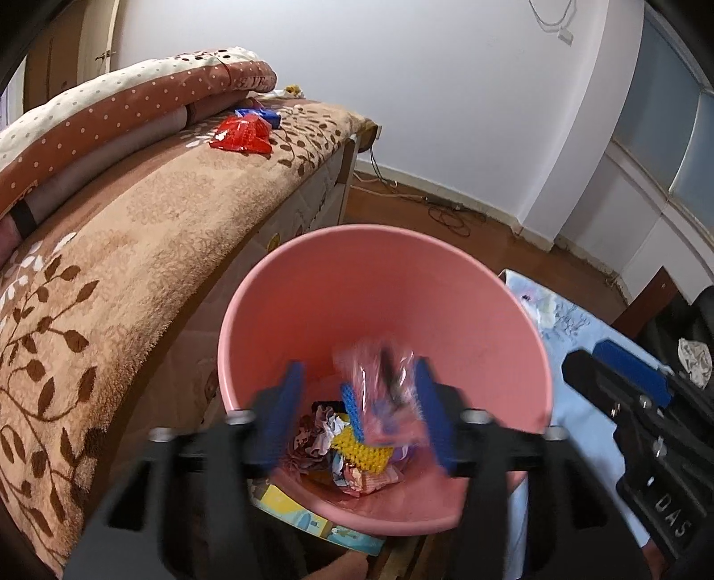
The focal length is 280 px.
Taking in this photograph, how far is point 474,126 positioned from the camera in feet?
4.03

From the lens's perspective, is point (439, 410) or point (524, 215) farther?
point (524, 215)

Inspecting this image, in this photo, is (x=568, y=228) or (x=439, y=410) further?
(x=568, y=228)

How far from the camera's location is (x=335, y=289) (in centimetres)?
24.3

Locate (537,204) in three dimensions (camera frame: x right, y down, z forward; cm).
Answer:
(107.6, -53.6, 132.1)

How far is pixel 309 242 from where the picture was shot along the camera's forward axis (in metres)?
0.21

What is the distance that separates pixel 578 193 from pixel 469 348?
1.66 m

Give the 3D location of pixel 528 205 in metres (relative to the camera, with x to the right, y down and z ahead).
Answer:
(1.047, -0.547, 1.385)

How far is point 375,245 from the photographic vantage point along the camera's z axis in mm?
235

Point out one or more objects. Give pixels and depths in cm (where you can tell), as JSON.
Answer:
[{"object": "red wrapper", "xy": [243, 134], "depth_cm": 32.8}, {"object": "clear pinkish wrapper", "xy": [379, 379]}, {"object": "pink bin", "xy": [513, 321], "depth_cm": 20.2}, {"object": "blue packet", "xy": [268, 117]}]

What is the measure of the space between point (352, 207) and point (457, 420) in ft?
4.28

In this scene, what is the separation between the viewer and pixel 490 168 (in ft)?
4.50

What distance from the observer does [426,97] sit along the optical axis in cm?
117.9

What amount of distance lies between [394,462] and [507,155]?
5.409 ft

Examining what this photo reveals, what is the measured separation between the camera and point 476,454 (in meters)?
0.06

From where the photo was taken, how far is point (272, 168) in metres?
0.34

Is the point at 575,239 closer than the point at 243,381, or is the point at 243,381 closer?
the point at 243,381

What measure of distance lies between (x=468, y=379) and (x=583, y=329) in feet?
0.58
